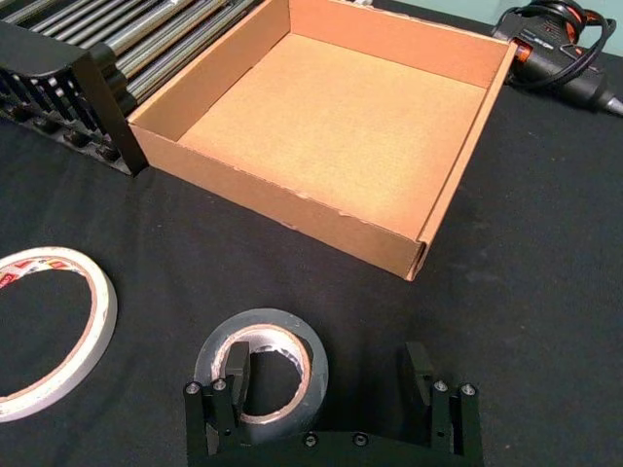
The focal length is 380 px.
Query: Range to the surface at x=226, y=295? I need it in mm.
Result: Roughly 216 millimeters
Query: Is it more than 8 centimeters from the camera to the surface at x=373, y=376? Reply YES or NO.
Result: YES
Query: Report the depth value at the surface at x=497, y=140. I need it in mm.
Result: Roughly 279 millimeters
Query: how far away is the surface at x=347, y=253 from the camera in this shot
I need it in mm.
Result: Roughly 228 millimeters
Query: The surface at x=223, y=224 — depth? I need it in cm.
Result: Roughly 24.3 centimeters
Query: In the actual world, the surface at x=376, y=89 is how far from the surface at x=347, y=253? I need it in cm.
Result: Roughly 15.9 centimeters
